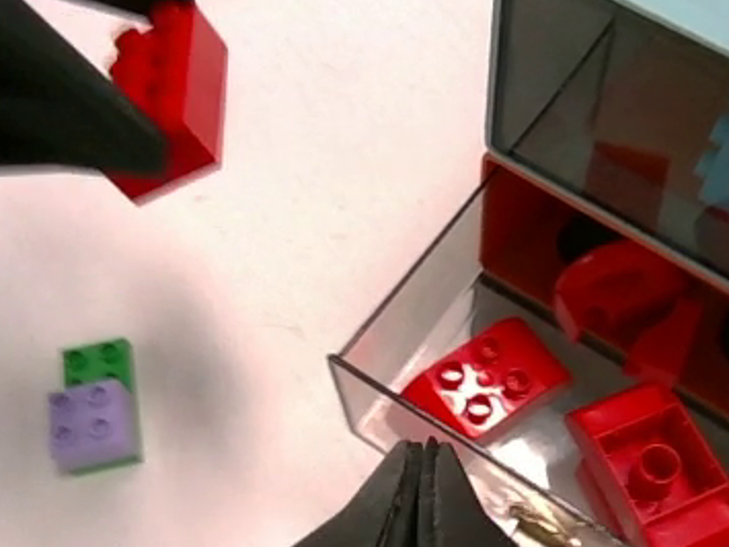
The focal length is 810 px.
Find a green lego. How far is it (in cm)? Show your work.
Position in the image: (95, 360)
Edge pixels: (65, 370), (132, 365)
Apparent size = sqrt((132 - 65)^2 + (370 - 365)^2) = 67 px
Physical size: about 3.2 cm
Depth = focal length * physical size / apparent size = 810 * 3.2 / 67 = 38.7 cm
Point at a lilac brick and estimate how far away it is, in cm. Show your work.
Position in the image: (95, 416)
Edge pixels: (86, 385), (99, 468)
Apparent size = sqrt((99 - 86)^2 + (468 - 385)^2) = 84 px
Physical size: about 3.8 cm
Depth = focal length * physical size / apparent size = 810 * 3.8 / 84 = 36.6 cm
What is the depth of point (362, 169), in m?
0.454
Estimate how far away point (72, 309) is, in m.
0.412
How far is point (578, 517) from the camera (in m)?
0.227
